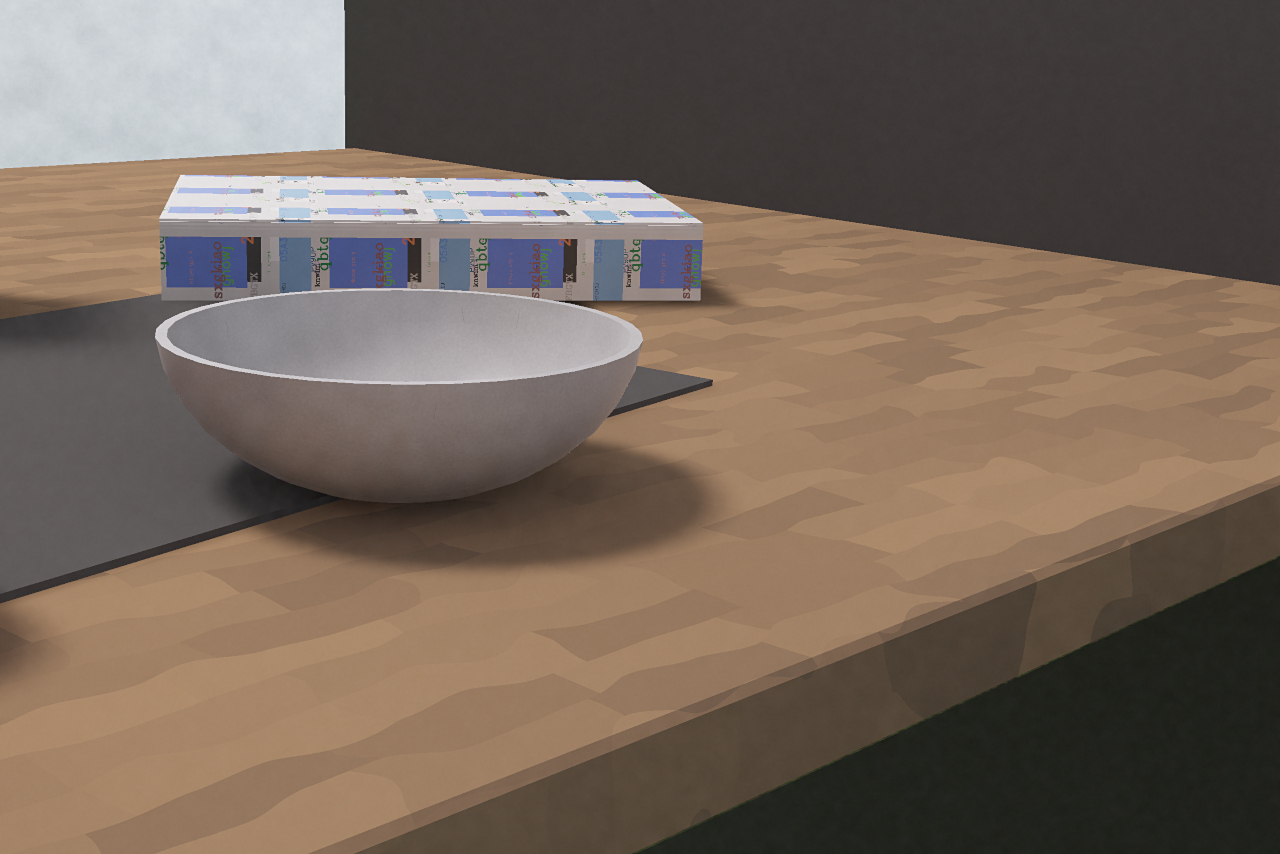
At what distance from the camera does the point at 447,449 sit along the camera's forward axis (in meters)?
0.451

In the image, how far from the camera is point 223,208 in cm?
78.1

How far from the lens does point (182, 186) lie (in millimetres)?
850

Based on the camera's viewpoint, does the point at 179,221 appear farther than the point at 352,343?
Yes

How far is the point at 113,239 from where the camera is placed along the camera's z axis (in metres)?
0.921

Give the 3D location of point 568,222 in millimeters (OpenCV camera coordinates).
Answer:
(-31, -88, 777)

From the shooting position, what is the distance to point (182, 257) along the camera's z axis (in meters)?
0.750

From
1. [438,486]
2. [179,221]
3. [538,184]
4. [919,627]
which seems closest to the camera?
[919,627]

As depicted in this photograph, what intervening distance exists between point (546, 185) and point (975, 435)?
1.224ft

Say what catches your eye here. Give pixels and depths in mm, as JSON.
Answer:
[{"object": "book", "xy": [426, 238], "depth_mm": 767}]

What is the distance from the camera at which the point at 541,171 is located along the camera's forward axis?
126.1cm

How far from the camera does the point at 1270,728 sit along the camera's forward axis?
3.098 ft

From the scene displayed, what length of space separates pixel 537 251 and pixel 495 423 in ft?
1.098

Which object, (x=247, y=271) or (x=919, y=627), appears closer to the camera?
(x=919, y=627)

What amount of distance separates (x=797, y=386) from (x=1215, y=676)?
1.401 ft

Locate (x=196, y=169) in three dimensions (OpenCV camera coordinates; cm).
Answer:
(-30.0, -17.4, 122.9)

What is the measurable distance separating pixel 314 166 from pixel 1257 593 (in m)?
0.695

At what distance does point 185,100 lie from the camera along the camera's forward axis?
2.704 metres
